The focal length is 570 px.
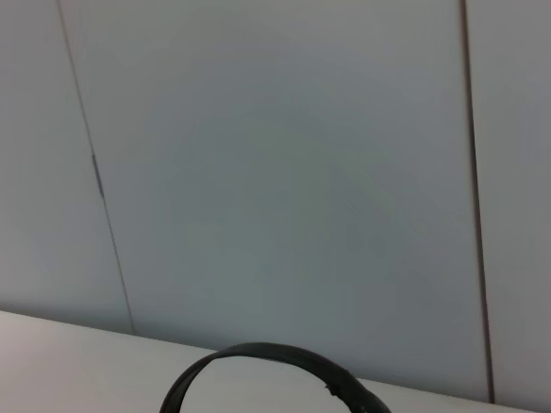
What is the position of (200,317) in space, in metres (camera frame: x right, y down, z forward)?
(-0.077, 0.114, 0.588)

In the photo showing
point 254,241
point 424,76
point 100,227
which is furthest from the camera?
point 100,227

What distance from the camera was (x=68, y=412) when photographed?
494 mm

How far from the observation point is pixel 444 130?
0.393 meters

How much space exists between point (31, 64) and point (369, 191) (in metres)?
0.397

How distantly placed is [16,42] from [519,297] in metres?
0.548

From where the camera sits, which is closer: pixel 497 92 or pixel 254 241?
pixel 497 92

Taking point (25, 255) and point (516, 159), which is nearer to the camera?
point (516, 159)

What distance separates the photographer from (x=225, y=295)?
0.560 m

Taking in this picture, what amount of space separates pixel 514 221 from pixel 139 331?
0.431m

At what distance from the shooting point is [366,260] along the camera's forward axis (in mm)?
460

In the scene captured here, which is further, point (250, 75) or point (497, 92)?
point (250, 75)

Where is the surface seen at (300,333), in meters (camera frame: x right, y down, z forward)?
(0.023, 0.116, 0.521)

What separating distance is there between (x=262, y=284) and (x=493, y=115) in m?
0.256

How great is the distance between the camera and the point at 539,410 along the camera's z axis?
1.359 ft

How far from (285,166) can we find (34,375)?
331 millimetres

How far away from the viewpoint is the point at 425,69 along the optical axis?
1.275 feet

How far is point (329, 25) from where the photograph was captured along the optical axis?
1.373 feet

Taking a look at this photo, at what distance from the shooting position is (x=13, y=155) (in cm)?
67.7

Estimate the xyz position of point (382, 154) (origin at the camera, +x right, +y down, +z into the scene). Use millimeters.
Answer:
(80, -39, 425)

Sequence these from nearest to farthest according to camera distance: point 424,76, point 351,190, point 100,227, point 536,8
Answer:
point 536,8
point 424,76
point 351,190
point 100,227

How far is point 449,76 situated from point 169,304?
374 millimetres

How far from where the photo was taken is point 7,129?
669 mm
